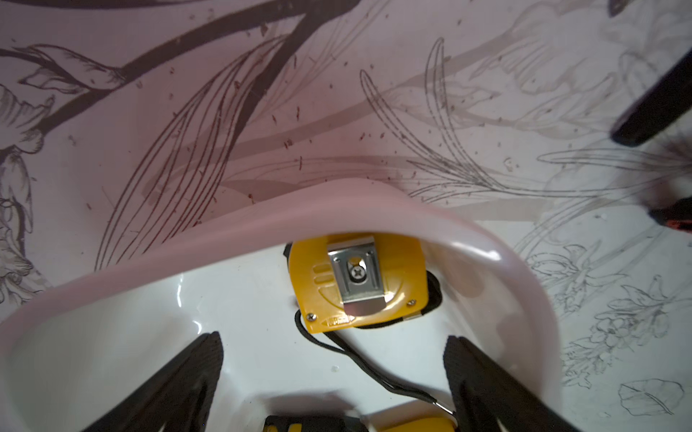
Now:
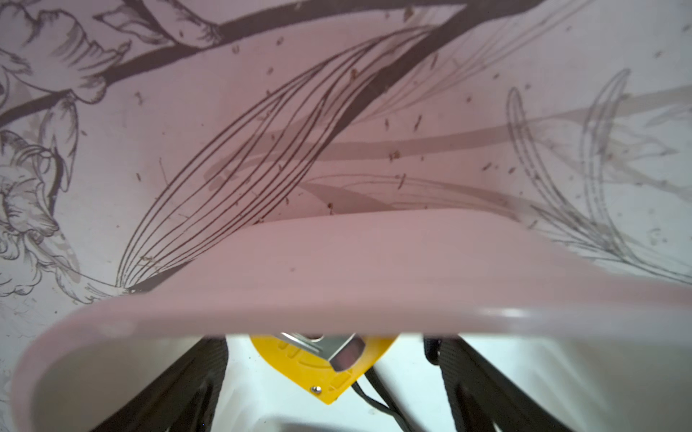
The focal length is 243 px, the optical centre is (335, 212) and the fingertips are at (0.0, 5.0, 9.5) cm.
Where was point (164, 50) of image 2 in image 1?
[82, 97]
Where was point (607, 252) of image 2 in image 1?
[478, 185]
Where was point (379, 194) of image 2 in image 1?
[286, 178]
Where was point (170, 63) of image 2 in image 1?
[90, 107]
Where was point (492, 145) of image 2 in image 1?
[360, 119]
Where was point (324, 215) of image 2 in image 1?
[248, 205]
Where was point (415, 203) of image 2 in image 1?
[316, 178]
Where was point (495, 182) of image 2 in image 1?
[373, 148]
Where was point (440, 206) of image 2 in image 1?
[337, 176]
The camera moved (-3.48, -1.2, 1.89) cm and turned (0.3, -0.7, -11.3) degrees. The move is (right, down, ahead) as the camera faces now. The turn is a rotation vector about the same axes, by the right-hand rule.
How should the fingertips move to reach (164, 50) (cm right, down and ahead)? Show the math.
Match in image 1: (82, 97)
Lens distortion: small
Corrected for the turn = (82, 97) rotated by (-0.3, 0.7, 11.3) degrees = (116, 54)
Disparity in x = 116 - 164 = -48 px
Pixels from centre = 116 - 335 = -219 px
Depth = (focal length · move right - pixels from centre · move ahead) / disparity = (243 · (-3.48) - (-219) · 1.89) / (-48) = (-845.64 - (-413.91)) / (-48) = -431.73 / (-48) = 9.0 cm
Right of the camera ≈ -6.4 cm
Down from the camera ≈ -5.6 cm
From the fingertips = (right, down, depth) - fingertips = (-6.4, -5.6, 9.0) - (0.0, 5.0, 9.5) = (-6.4, -10.6, -0.5) cm
Between the fingers? no
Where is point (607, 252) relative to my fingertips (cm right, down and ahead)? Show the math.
Match in image 1: (478, 185)
Lens distortion: small
Corrected for the turn = (478, 185) rotated by (-0.3, 0.7, 11.3) degrees = (484, 215)
Disparity in x = 484 - 607 = -123 px
Pixels from centre = 484 - 335 = 149 px
Depth = (focal length · move right - pixels from centre · move ahead) / disparity = (243 · (-3.48) - 149 · 1.89) / (-123) = (-845.64 - 281.61) / (-123) = -1127.25 / (-123) = 9.2 cm
Right of the camera = (x - centre x) · depth / focal length = (607 - 335) · 9.2 / 243 = 10.3 cm
Down from the camera = (y - centre y) · depth / focal length = (252 - 212) · 9.2 / 243 = 1.5 cm
From the fingertips = (right, down, depth) - fingertips = (10.3, 1.5, 9.2) - (0.0, 5.0, 9.5) = (10.3, -3.5, -0.3) cm
Between the fingers? no
